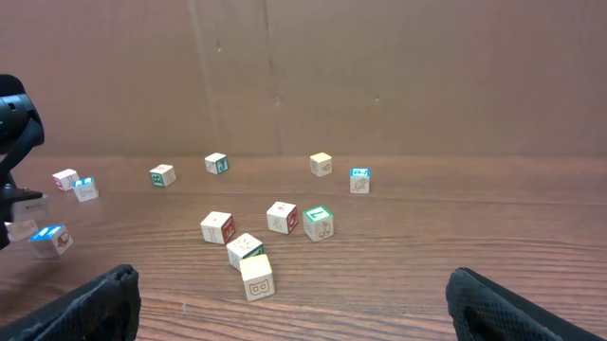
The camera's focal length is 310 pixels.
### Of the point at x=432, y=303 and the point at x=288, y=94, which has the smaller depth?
The point at x=432, y=303

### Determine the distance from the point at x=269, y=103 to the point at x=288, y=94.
44 mm

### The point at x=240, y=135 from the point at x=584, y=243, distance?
566 mm

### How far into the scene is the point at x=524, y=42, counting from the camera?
489 mm

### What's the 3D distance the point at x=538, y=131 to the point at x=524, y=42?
161 mm

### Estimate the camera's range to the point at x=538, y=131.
544 mm

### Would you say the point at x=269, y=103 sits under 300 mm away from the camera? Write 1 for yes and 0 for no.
0

